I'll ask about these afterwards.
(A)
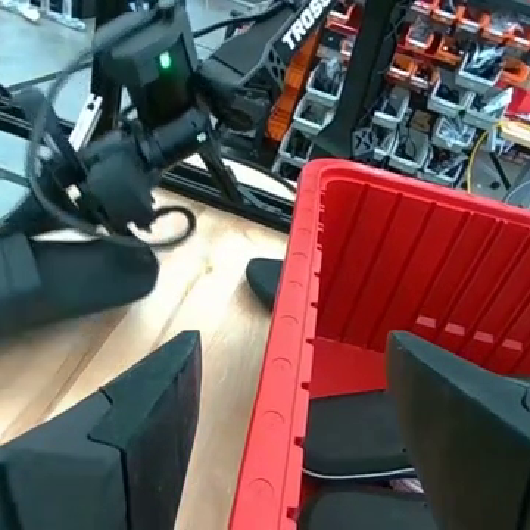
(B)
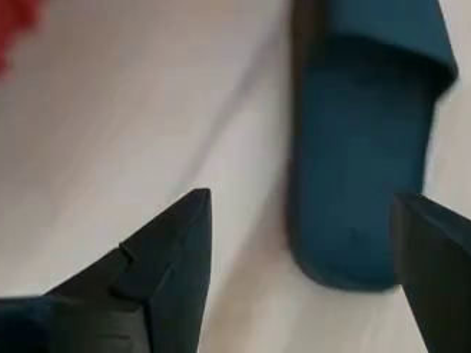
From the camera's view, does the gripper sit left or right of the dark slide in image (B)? left
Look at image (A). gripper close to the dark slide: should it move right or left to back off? right
